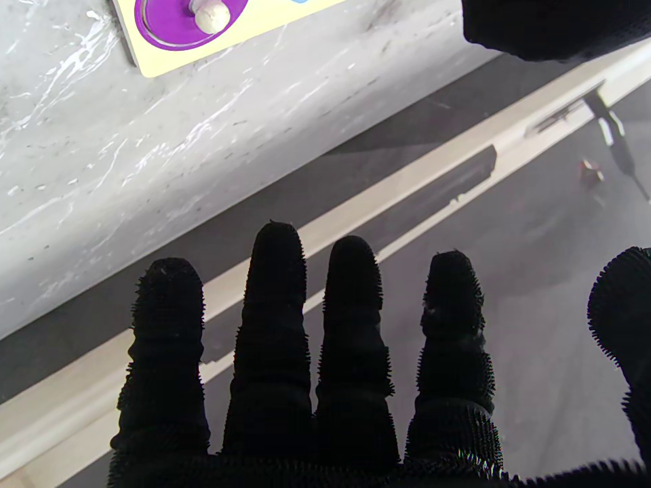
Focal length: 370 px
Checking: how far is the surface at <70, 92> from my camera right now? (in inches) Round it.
6 inches

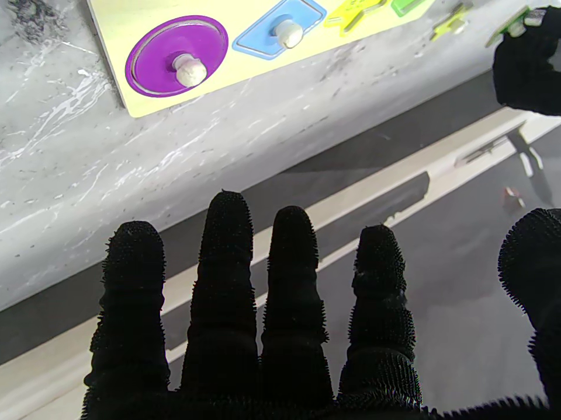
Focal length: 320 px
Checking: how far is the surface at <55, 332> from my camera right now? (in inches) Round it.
16 inches

